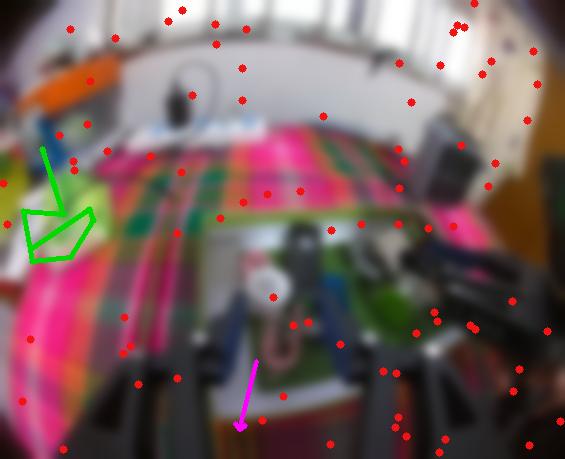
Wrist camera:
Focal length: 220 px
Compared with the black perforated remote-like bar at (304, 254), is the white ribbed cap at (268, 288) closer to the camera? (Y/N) Y
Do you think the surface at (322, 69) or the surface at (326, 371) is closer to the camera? surface at (326, 371)
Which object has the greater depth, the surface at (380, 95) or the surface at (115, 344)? surface at (380, 95)
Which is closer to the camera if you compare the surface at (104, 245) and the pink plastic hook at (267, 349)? pink plastic hook at (267, 349)
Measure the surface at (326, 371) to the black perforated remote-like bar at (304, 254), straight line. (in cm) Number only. 8.8
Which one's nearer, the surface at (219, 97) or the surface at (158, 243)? surface at (158, 243)
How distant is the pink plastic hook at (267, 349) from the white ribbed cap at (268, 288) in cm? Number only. 3.8
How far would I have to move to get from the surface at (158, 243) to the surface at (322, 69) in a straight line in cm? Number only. 54.7
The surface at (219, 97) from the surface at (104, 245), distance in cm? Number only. 46.1
